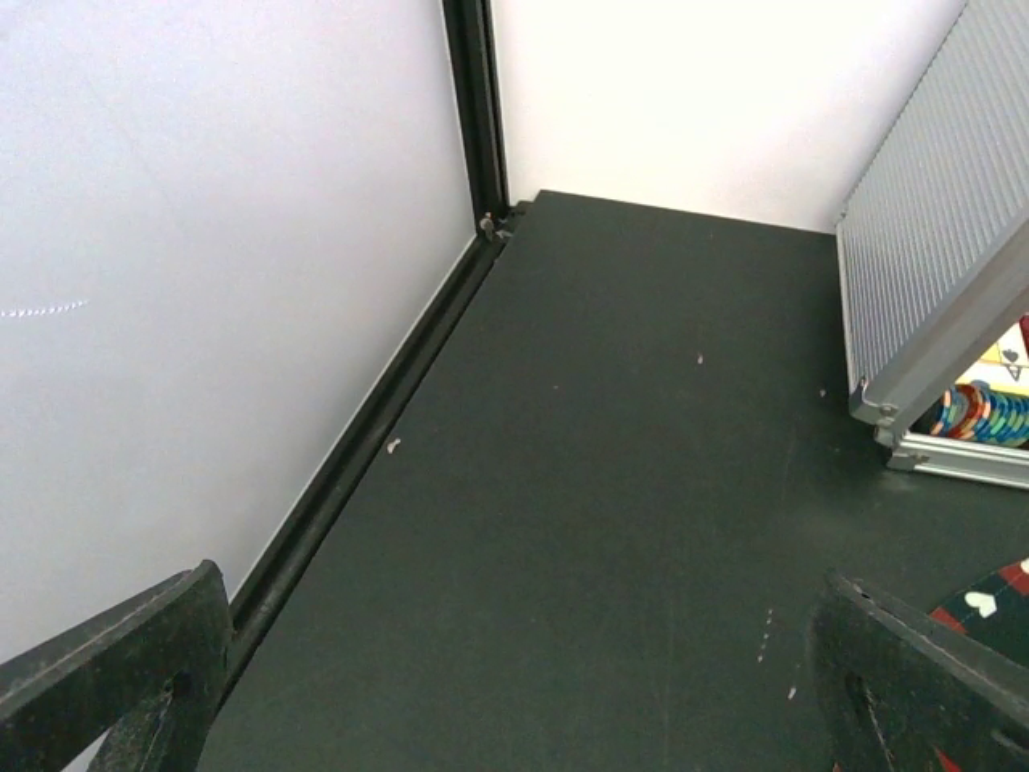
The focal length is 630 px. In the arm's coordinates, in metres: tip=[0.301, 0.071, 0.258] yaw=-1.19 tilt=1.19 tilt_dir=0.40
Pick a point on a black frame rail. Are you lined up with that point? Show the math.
Black frame rail: pixel (362, 435)
Where the gripper would land if lowered vertically: below the picture
Gap right in the picture ≈ -0.139 m
Gap up in the picture ≈ 0.259 m
Picture right, in the arm's axes = (cos(yaw), sin(yaw)) = (cos(-1.19), sin(-1.19)) = (0.372, -0.928)
Picture up, in the arm's axes = (-sin(yaw), cos(yaw)) = (0.928, 0.372)
Move = gap right × picture right + gap up × picture up = -0.139 × (0.372, -0.928) + 0.259 × (0.928, 0.372) = (0.189, 0.225) m
New position = tip + move = (0.301, 0.071) + (0.189, 0.225) = (0.490, 0.296) m
Distance to move = √(0.189² + 0.225²) = 0.294 m
Lined up (within 0.02 m)? 0.294 ≥ 0.02, so no
